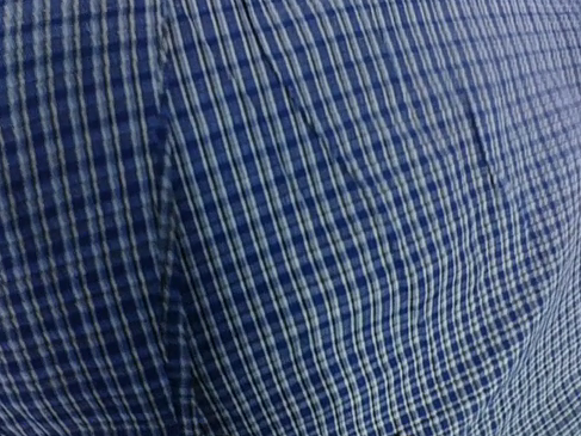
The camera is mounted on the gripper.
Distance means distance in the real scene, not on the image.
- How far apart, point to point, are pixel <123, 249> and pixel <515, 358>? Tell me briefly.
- About 16.6 cm.
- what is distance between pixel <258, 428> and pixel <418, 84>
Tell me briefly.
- Straight line: 12.5 cm.
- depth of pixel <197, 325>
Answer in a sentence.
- I'd say 11.0 cm.
